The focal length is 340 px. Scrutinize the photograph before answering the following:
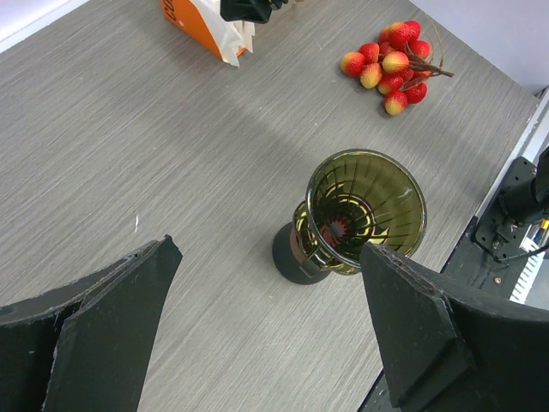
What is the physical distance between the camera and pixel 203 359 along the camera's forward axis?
1.337ft

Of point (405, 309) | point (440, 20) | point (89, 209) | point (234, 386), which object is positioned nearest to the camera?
point (405, 309)

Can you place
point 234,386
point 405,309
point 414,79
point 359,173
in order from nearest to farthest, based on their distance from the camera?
point 405,309
point 359,173
point 234,386
point 414,79

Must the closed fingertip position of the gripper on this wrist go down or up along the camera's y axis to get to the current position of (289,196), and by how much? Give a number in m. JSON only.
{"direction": "up", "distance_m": 0.034}

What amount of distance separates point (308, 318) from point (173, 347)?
0.173m

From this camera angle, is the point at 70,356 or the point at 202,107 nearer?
the point at 70,356

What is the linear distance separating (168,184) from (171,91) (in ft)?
0.507

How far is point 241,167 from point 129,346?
0.404 meters

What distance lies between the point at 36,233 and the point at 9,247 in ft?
0.106

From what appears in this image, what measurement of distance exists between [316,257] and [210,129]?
1.031 feet

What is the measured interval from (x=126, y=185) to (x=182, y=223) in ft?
0.304

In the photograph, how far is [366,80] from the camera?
555mm

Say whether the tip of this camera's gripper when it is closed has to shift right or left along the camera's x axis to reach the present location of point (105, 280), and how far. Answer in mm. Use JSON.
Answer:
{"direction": "left", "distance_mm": 45}

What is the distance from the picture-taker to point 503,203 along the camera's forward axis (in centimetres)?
54.2

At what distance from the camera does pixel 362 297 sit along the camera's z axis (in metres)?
0.466

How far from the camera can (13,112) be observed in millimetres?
462

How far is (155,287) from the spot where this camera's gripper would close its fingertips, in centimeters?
4.9

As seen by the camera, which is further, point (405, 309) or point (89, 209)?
point (89, 209)

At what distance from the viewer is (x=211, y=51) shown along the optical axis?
0.549m

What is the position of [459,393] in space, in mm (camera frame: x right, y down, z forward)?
(42, 43, 77)

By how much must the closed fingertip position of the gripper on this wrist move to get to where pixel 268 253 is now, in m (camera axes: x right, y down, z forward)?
(-0.006, 0.044, 0.313)

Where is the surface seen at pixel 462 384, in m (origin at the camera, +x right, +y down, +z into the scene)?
(0.042, 0.039, 0.074)

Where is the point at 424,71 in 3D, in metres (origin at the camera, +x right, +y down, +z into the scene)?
(0.243, -0.222, 0.544)

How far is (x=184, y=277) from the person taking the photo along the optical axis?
43.3 cm

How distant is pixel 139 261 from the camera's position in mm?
114

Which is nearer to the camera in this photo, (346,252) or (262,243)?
(346,252)

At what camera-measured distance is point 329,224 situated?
34.6cm
